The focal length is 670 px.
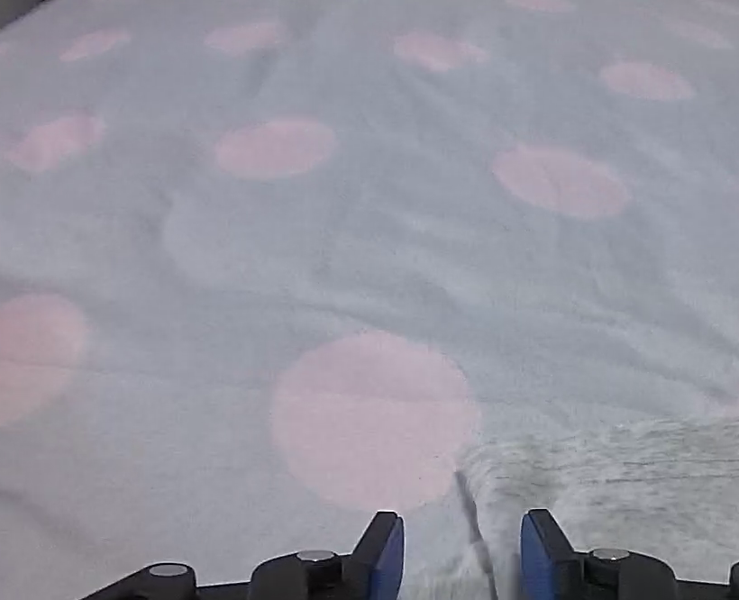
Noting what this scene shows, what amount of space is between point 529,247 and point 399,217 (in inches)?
2.42

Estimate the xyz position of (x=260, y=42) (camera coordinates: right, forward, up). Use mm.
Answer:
(-92, 487, 202)

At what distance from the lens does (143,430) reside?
213 mm

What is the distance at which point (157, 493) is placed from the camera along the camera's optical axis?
194 mm

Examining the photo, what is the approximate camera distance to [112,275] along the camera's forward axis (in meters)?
0.28

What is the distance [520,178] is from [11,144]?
32.4 centimetres

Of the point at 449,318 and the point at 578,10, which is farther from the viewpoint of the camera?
the point at 578,10

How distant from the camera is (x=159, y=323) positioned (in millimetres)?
250

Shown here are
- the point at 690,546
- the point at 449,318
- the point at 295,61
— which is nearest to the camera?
the point at 690,546

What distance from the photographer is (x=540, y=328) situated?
0.806 ft

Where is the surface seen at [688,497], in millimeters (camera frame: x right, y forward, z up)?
(89, 164, -56)

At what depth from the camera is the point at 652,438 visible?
17.0 cm

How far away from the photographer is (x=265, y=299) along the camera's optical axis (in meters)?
0.26

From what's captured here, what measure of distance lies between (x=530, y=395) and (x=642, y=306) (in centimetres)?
7.4

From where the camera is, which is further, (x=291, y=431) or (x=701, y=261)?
(x=701, y=261)

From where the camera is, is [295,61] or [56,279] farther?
[295,61]

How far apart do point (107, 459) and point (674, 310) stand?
0.749 feet

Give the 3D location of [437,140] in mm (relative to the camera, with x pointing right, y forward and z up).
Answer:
(36, 358, 90)

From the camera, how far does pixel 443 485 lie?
0.637ft

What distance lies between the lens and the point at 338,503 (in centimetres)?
19.1

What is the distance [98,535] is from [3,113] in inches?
14.58

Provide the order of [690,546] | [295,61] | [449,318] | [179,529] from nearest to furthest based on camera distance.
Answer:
[690,546]
[179,529]
[449,318]
[295,61]

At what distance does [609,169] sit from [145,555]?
0.30m
